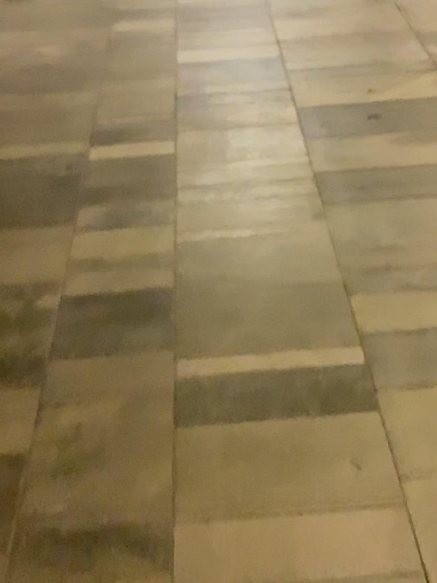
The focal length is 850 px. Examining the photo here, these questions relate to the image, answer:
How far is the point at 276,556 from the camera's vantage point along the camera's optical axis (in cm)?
159

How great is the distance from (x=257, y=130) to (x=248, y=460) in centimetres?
151

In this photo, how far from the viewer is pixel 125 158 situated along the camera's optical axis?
2.87 meters

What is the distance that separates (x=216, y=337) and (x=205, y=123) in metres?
1.19

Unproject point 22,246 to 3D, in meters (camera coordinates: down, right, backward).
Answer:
(-0.13, -0.57, -2.49)

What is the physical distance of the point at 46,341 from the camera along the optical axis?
6.98 feet

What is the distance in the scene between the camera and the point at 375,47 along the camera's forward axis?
3539 millimetres

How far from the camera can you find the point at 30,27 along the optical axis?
399cm

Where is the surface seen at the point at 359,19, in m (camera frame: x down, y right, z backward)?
(-1.25, 0.65, -3.83)

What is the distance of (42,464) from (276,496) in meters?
0.49

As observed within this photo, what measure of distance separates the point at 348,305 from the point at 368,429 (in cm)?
43

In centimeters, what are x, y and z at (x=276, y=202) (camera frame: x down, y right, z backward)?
(-27, 18, -258)

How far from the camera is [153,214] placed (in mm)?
2574

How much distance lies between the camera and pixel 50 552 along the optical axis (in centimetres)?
164

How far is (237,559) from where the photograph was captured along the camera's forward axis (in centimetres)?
159

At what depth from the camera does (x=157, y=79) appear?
338cm
